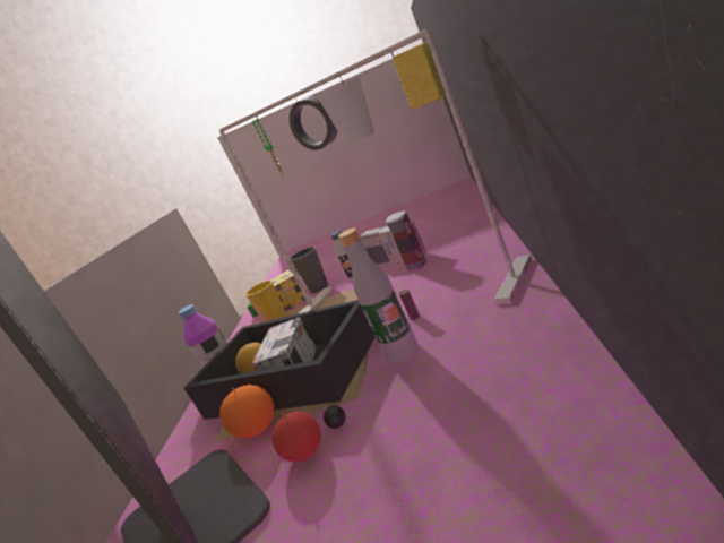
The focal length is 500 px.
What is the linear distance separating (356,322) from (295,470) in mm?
286

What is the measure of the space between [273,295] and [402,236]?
337 millimetres

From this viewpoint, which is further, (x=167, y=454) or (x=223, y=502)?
(x=167, y=454)

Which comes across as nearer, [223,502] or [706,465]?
[706,465]

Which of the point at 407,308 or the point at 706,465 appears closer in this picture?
the point at 706,465

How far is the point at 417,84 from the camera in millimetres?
817

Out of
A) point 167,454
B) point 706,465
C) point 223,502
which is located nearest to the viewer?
point 706,465

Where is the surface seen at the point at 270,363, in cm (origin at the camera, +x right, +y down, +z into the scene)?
(-15.6, 15.9, 87.6)

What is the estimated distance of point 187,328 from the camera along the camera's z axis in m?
1.025

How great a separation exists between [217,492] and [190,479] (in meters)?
0.082

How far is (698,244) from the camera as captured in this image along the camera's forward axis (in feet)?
0.945

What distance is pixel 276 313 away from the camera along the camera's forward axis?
1.212 meters

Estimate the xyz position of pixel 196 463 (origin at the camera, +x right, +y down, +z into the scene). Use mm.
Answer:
(-265, 307, 821)

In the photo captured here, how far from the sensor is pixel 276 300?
47.68 inches

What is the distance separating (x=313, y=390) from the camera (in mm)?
810

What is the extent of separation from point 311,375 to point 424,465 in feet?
0.854

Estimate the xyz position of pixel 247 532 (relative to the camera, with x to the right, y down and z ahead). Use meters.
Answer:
(-0.139, 0.317, 0.619)

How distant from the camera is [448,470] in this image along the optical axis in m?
0.574

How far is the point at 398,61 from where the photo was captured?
2.672ft

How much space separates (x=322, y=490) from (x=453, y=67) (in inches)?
35.09

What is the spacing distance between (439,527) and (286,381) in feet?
1.246

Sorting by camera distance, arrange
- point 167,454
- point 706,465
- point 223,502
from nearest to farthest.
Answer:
point 706,465 → point 223,502 → point 167,454

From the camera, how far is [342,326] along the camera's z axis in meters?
0.868
